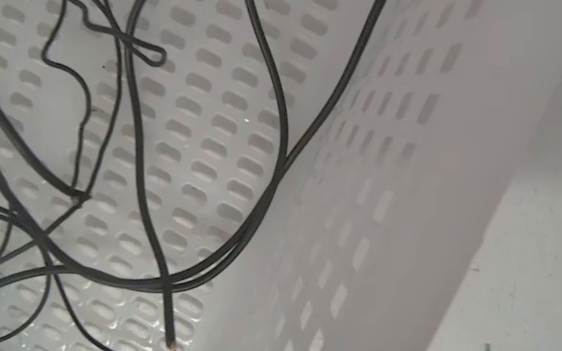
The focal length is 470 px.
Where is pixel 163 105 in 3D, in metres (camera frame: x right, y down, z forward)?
(-0.046, -0.026, 0.181)

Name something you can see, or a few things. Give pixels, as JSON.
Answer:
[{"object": "white basket", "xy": [369, 164]}]

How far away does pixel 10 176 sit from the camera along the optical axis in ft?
0.627

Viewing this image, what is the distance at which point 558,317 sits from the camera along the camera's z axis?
173 millimetres

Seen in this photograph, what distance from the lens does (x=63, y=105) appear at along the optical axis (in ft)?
0.611

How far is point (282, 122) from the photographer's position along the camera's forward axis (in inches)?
6.92

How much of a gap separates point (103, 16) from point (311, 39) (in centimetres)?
8.3

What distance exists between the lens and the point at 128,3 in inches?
7.01

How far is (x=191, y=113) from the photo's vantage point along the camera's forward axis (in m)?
0.180

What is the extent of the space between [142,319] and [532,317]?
0.149 metres

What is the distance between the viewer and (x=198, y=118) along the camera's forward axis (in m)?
0.180

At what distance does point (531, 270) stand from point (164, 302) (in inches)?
5.51

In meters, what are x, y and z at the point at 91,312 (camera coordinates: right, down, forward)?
(-0.078, 0.053, 0.193)

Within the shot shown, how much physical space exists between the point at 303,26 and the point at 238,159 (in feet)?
0.175

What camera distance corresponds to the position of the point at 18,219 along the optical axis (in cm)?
19.2
